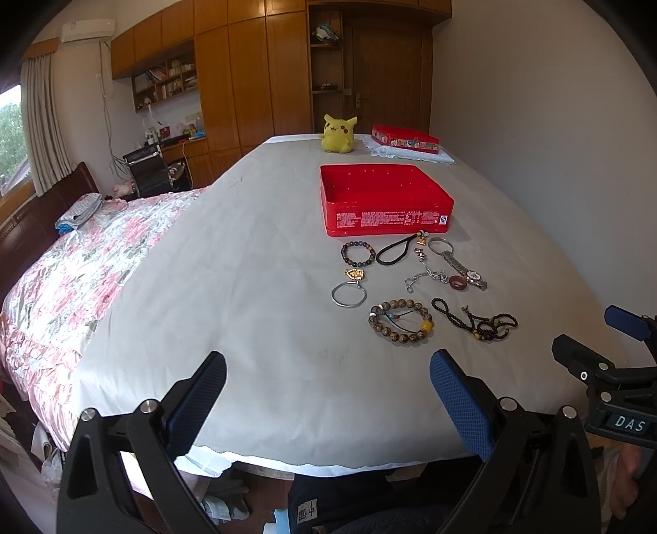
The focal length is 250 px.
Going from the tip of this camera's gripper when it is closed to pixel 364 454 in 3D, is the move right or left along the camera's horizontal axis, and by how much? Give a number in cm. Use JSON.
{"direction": "right", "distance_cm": 3.6}

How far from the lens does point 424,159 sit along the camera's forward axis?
0.866 meters

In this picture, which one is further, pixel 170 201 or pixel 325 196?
pixel 170 201

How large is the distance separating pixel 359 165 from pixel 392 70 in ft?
8.427

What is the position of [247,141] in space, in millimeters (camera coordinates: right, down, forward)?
(-802, -1368, 2144)

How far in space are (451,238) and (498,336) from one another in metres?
0.236

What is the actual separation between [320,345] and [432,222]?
1.054 ft

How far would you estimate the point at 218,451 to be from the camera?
21.9cm

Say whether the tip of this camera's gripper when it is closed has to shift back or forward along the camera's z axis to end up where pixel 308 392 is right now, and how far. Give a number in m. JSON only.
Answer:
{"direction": "forward", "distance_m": 0.111}

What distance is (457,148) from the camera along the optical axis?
186.6 cm

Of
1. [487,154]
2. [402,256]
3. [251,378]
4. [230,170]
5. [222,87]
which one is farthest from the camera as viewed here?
[222,87]

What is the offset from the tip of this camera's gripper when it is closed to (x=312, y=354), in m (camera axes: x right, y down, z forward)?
(-0.018, 0.049, 0.144)

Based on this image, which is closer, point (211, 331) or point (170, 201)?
point (211, 331)

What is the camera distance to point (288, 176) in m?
0.703

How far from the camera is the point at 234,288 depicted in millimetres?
357

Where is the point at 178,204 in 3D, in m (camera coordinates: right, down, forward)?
(-1.000, -0.503, 1.416)

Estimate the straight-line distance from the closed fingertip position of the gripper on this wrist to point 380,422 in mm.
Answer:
145

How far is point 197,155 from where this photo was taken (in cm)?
218.9

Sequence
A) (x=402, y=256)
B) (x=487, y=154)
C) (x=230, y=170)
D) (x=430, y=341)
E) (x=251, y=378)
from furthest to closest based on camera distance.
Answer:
(x=487, y=154) → (x=230, y=170) → (x=402, y=256) → (x=430, y=341) → (x=251, y=378)

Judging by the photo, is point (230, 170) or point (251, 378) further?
point (230, 170)

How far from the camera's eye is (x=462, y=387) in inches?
3.09

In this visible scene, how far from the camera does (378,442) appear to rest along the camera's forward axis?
0.205 m

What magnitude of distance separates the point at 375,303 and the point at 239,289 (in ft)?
0.640

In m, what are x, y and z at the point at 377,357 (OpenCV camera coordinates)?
(0.054, 0.087, 0.269)

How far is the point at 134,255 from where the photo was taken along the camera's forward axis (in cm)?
104.2

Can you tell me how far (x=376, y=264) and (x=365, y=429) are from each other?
0.812 ft

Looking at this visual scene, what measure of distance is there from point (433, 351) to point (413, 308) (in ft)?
0.225
